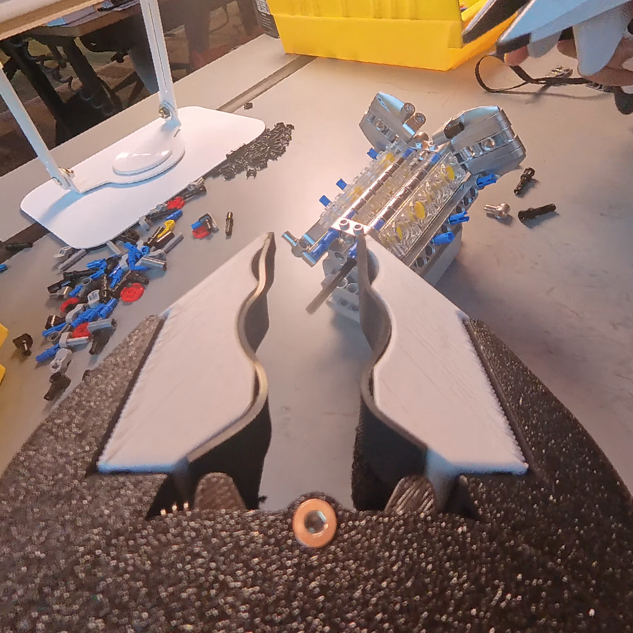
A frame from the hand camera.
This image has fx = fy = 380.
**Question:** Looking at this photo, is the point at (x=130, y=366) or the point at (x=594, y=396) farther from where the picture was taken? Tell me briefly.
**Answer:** Looks like the point at (x=594, y=396).

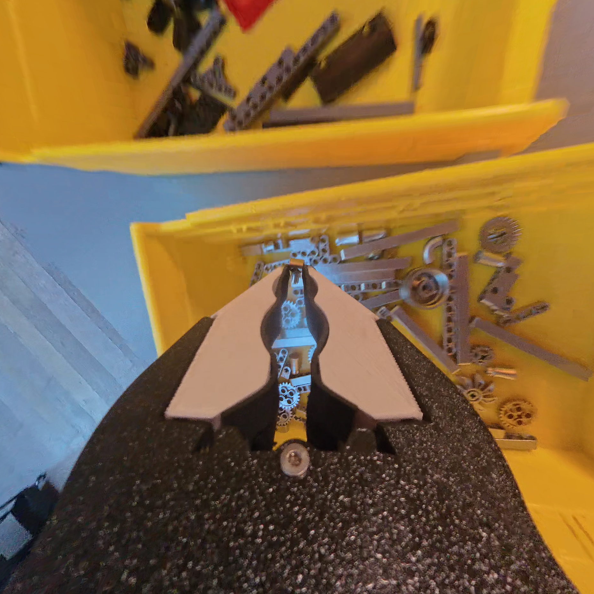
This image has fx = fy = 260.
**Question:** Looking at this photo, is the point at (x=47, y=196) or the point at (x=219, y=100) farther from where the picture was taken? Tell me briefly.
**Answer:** Looks like the point at (x=47, y=196).

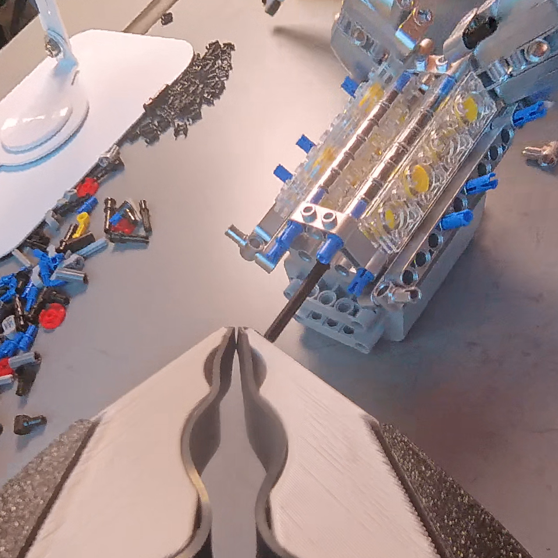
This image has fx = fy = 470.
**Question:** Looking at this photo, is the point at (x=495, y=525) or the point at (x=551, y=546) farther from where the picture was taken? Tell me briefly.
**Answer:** Looks like the point at (x=551, y=546).

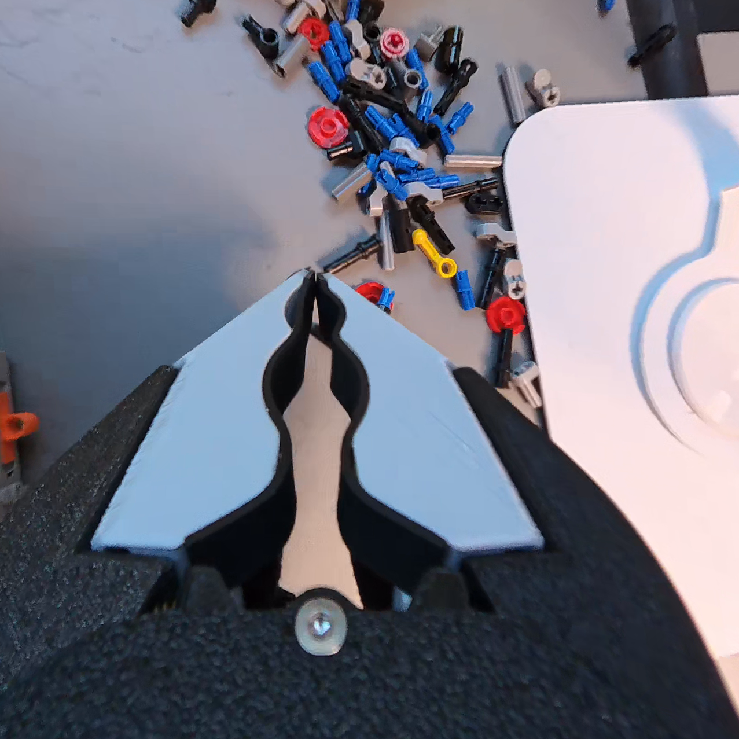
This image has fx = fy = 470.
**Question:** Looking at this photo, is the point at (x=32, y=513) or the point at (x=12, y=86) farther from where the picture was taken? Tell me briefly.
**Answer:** Looks like the point at (x=12, y=86).

